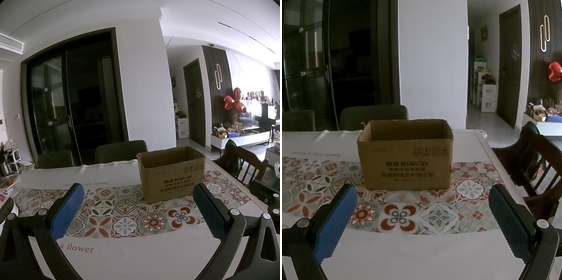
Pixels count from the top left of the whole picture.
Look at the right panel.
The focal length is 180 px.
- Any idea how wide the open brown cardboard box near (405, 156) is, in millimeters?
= 227
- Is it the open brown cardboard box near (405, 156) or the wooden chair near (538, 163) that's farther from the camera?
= wooden chair
